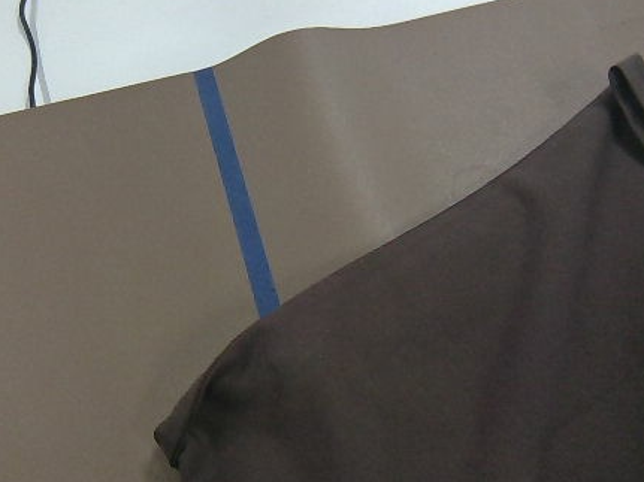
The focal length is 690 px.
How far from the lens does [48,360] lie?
285 mm

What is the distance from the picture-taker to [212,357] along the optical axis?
287mm

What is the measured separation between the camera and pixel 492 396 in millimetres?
276

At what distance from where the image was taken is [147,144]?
0.34 m

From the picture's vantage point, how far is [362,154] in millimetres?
334

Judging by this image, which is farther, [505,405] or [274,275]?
[274,275]

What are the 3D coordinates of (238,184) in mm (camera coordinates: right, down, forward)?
(-39, -26, 326)

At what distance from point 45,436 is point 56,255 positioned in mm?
82

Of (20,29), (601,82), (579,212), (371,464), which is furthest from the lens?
(20,29)

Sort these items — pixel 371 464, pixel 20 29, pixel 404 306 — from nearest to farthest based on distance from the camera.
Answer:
pixel 371 464 < pixel 404 306 < pixel 20 29

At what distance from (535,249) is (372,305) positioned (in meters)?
0.08

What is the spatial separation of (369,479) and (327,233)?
0.11 meters

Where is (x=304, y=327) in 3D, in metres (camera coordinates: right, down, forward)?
(-0.007, 0.035, 0.279)

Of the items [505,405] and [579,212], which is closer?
[505,405]

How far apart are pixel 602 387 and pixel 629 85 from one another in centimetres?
14.6

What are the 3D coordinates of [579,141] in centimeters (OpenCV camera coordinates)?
(11.9, -4.6, 33.2)

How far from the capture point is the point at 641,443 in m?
0.27

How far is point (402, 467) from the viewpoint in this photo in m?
0.26

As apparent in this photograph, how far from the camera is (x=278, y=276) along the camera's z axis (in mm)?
304

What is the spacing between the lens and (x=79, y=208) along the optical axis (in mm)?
321

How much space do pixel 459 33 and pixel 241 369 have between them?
0.21m

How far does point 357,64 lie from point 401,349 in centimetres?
15.6

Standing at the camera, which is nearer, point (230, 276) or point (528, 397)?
point (528, 397)
